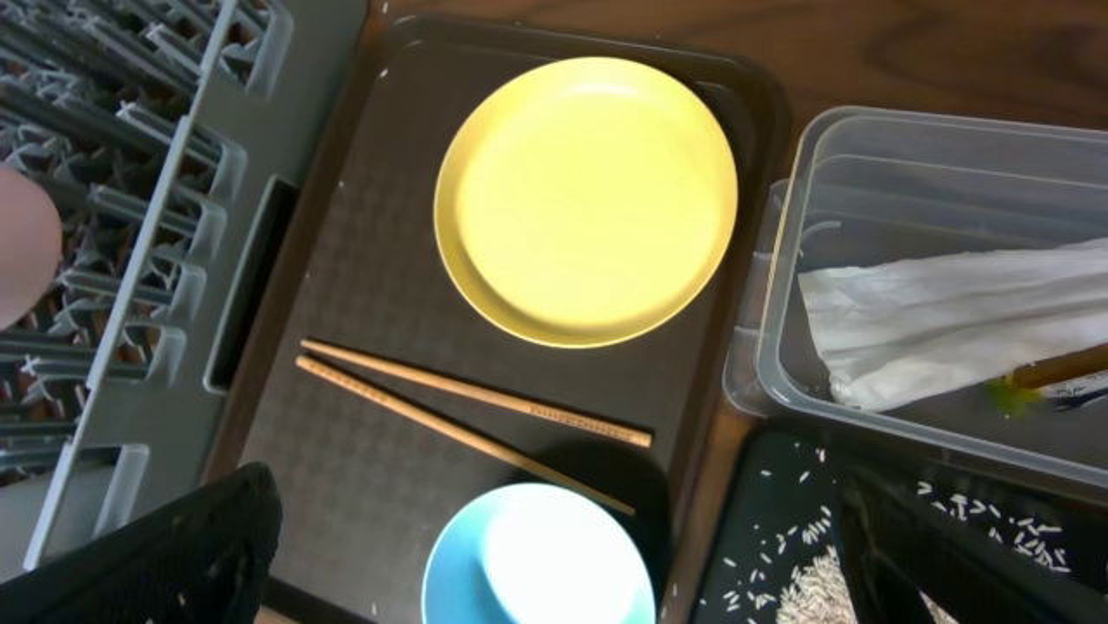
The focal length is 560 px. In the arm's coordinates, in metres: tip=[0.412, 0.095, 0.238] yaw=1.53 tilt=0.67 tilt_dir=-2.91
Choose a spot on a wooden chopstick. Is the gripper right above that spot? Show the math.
Wooden chopstick: pixel (532, 408)
Going straight down, the gripper lands at: (637, 456)
Gap right in the picture ≈ -0.063 m
Gap up in the picture ≈ 0.028 m
Picture right, in the arm's axes = (cos(yaw), sin(yaw)) = (cos(1.53), sin(1.53)) = (0.041, 0.999)
Picture up, in the arm's axes = (-sin(yaw), cos(yaw)) = (-0.999, 0.041)
Move = gap right × picture right + gap up × picture up = -0.063 × (0.041, 0.999) + 0.028 × (-0.999, 0.041) = (-0.031, -0.062) m
New position = tip + move = (0.412, 0.095) + (-0.031, -0.062) = (0.381, 0.033) m
Distance to move = √((-0.031)² + (-0.062)²) = 0.069 m
Lined up (within 0.02 m)? 0.069 ≥ 0.02, so no
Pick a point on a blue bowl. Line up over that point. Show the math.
Blue bowl: pixel (537, 560)
Going straight down, the gripper lands at: (637, 456)
Gap right in the picture ≈ -0.058 m
Gap up in the picture ≈ -0.058 m
Picture right, in the arm's axes = (cos(yaw), sin(yaw)) = (cos(1.53), sin(1.53)) = (0.041, 0.999)
Picture up, in the arm's axes = (-sin(yaw), cos(yaw)) = (-0.999, 0.041)
Move = gap right × picture right + gap up × picture up = -0.058 × (0.041, 0.999) + (-0.058) × (-0.999, 0.041) = (0.056, -0.060) m
New position = tip + move = (0.412, 0.095) + (0.056, -0.060) = (0.468, 0.035) m
Distance to move = √(0.056² + (-0.060)²) = 0.082 m
Already lined up (within 0.02 m)? 0.082 ≥ 0.02, so no
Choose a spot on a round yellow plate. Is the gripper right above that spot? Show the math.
Round yellow plate: pixel (586, 193)
Going straight down, the gripper lands at: (637, 456)
Gap right in the picture ≈ -0.028 m
Gap up in the picture ≈ 0.164 m
Picture right, in the arm's axes = (cos(yaw), sin(yaw)) = (cos(1.53), sin(1.53)) = (0.041, 0.999)
Picture up, in the arm's axes = (-sin(yaw), cos(yaw)) = (-0.999, 0.041)
Move = gap right × picture right + gap up × picture up = -0.028 × (0.041, 0.999) + 0.164 × (-0.999, 0.041) = (-0.165, -0.021) m
New position = tip + move = (0.412, 0.095) + (-0.165, -0.021) = (0.247, 0.074) m
Distance to move = √((-0.165)² + (-0.021)²) = 0.166 m
Lined up (within 0.02 m)? 0.166 ≥ 0.02, so no
